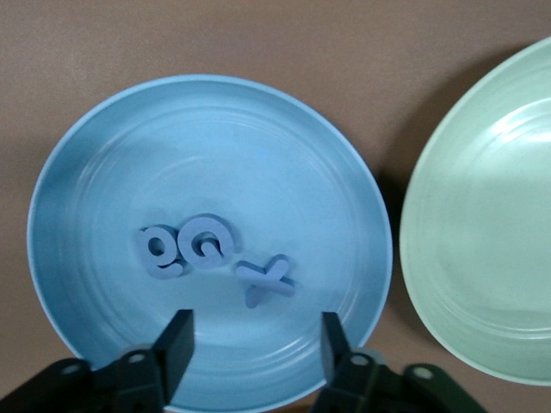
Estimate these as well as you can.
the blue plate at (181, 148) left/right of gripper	left
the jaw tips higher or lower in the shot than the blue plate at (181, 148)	lower
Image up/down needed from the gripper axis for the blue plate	up
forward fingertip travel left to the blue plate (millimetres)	29
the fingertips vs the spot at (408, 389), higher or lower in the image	higher
